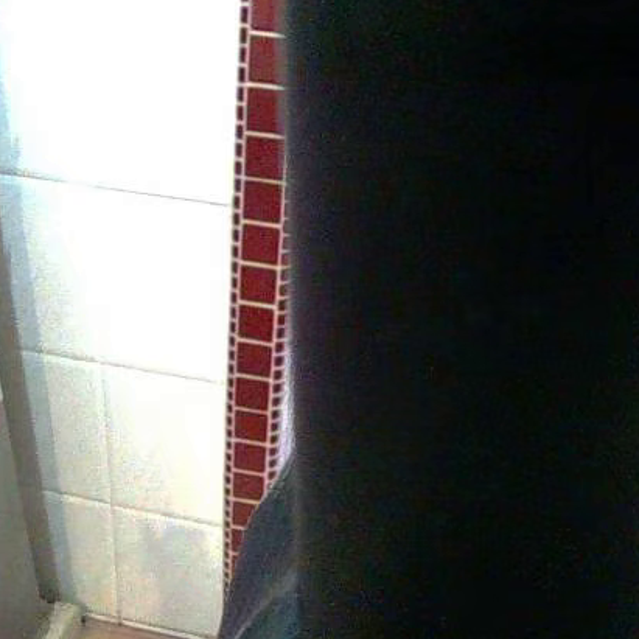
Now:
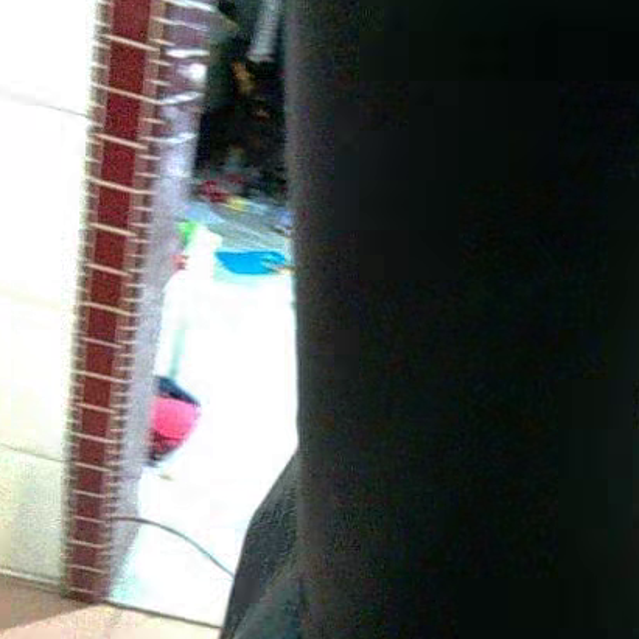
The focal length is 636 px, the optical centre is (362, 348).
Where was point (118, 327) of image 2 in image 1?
[266, 394]
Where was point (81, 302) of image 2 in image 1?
[230, 374]
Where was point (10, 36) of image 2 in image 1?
[162, 145]
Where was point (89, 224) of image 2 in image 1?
[234, 302]
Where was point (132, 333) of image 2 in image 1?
[278, 399]
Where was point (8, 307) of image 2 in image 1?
[167, 384]
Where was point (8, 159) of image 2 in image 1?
[163, 252]
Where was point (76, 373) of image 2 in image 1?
[228, 441]
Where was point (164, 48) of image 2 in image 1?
hidden
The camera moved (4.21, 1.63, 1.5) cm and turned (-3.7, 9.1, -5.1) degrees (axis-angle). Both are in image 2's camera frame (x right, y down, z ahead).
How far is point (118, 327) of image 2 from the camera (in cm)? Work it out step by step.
Same point in image 1: (266, 394)
Lens distortion: small
Without the rotation = (266, 394) rotated by (3.7, -9.1, 5.1) degrees = (158, 340)
Shift in x = 158 - 118 = 40 px
Pixels from centre = 158 - 362 = -204 px
Depth = (focal length * move right - pixels from centre * move ahead) / shift = (636 * 4.21 - (-204) * 1.5) / 40 = (2677.56 - (-306)) / 40 = 2983.56 / 40 = 74.6 cm
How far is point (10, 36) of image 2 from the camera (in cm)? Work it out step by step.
Same point in image 1: (162, 145)
Lens distortion: small
Without the rotation = (162, 145) rotated by (3.7, -9.1, 5.1) degrees = (61, 60)
Shift in x = 61 - 10 = 51 px
Pixels from centre = 61 - 362 = -301 px
Depth = (focal length * move right - pixels from centre * move ahead) / shift = (636 * 4.21 - (-301) * 1.5) / 51 = (2677.56 - (-451.5)) / 51 = 3129.06 / 51 = 61.4 cm
